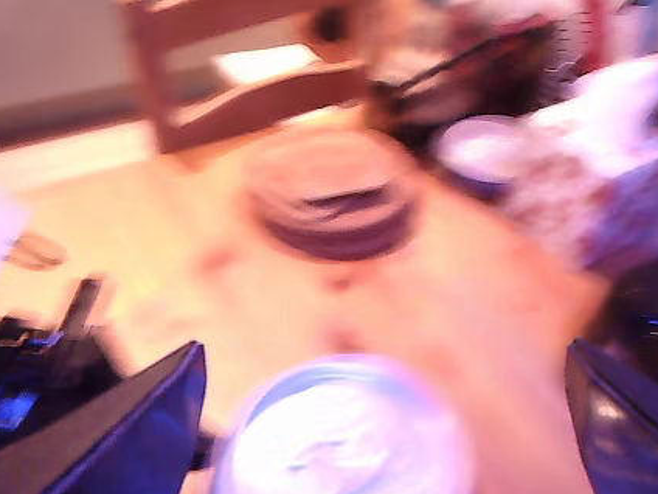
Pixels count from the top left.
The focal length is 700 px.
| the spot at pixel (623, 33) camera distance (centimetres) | 64.6 |
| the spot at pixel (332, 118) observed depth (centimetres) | 90.9 |
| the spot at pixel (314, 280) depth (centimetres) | 67.3 |
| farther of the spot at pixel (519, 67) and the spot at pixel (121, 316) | spot at pixel (519, 67) |
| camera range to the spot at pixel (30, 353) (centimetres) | 32.3 |
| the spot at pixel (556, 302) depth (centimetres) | 66.1 |
